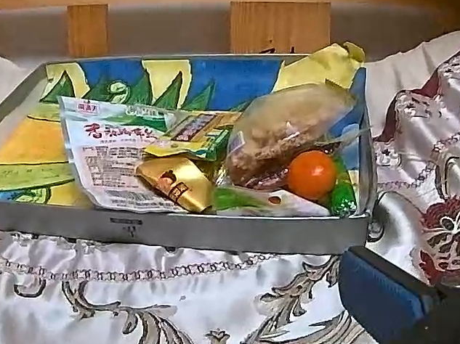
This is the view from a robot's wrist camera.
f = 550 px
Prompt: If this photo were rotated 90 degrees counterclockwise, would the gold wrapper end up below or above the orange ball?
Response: below

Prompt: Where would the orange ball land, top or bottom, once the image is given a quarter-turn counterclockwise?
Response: top

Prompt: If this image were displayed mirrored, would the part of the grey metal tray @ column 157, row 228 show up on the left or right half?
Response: right

